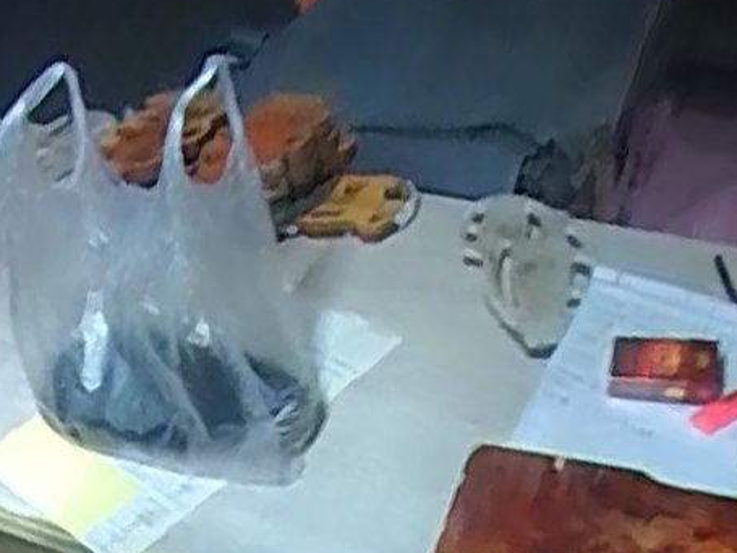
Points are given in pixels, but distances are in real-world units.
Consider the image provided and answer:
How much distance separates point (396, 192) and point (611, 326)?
1.053ft

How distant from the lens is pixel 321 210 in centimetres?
127.0

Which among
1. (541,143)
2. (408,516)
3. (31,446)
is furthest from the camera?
(541,143)

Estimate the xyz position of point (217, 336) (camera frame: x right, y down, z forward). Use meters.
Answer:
(-0.120, 0.048, 0.875)

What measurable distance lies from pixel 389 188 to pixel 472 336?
0.250 meters

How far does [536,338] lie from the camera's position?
98.4 centimetres

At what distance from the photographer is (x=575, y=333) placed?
1013 mm

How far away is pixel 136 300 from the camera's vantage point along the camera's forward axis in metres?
0.900

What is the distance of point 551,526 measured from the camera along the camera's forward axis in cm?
66.7

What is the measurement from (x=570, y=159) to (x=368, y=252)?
61.2 cm

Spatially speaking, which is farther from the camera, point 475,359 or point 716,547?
point 475,359

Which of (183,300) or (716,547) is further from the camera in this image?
(183,300)

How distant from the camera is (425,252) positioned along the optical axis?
117.9cm

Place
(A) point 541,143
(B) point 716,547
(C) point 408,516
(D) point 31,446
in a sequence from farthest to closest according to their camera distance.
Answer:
(A) point 541,143 → (D) point 31,446 → (C) point 408,516 → (B) point 716,547

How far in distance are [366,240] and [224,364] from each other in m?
0.363

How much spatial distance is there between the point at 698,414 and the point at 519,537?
277 mm

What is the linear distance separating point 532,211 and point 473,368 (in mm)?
210

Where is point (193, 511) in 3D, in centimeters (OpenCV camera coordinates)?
(-14.5, 19.4, 90.7)

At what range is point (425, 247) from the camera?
47.07 inches

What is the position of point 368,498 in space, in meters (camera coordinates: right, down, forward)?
(0.000, 0.181, 0.900)

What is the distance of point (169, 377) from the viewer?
879mm

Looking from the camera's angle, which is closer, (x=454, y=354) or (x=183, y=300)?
(x=183, y=300)

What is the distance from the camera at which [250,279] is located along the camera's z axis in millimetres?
948
